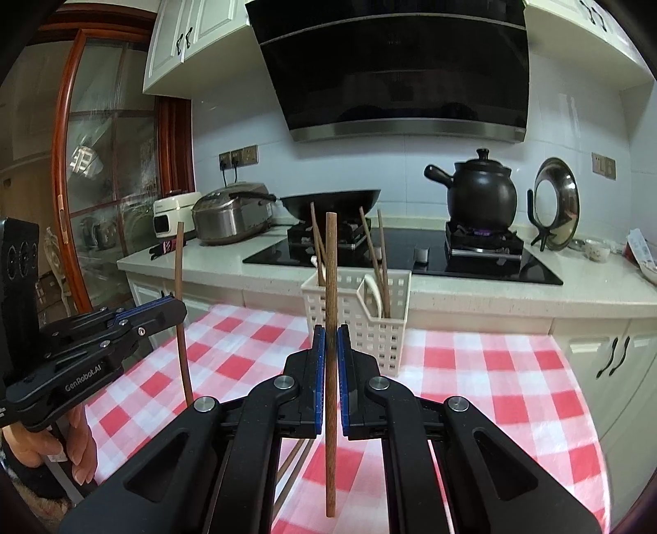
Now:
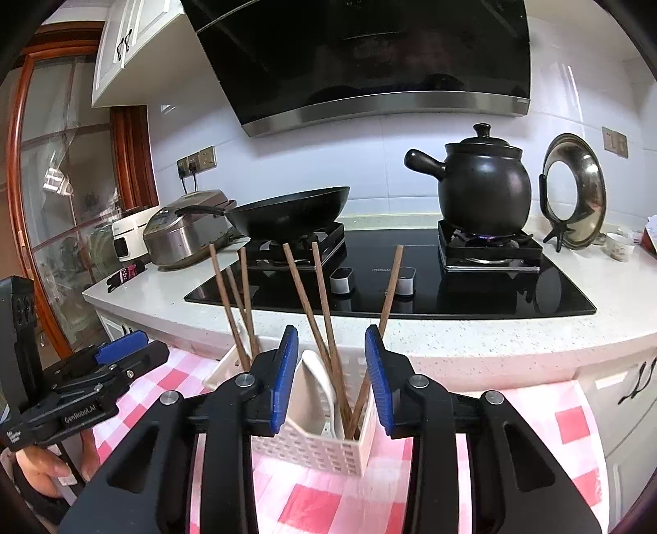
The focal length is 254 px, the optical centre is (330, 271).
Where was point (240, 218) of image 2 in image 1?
[294, 203]
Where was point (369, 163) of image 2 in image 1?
[393, 173]
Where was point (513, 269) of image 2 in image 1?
[502, 256]
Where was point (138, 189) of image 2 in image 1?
[176, 175]
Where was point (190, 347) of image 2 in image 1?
[241, 302]
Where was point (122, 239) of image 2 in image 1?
[164, 217]
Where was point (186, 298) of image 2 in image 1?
[244, 261]
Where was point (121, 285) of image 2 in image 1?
[163, 255]
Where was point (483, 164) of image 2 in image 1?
[481, 178]
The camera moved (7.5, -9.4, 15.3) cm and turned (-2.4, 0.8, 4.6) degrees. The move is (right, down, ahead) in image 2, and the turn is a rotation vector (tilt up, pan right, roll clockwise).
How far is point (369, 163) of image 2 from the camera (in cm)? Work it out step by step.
In image 1: (393, 173)
Lens distortion: too large to triangulate
Estimated depth ≈ 76.2 cm
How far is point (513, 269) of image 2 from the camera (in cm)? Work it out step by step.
In image 1: (502, 256)
Lens distortion: too large to triangulate
Estimated depth ≈ 39.8 cm
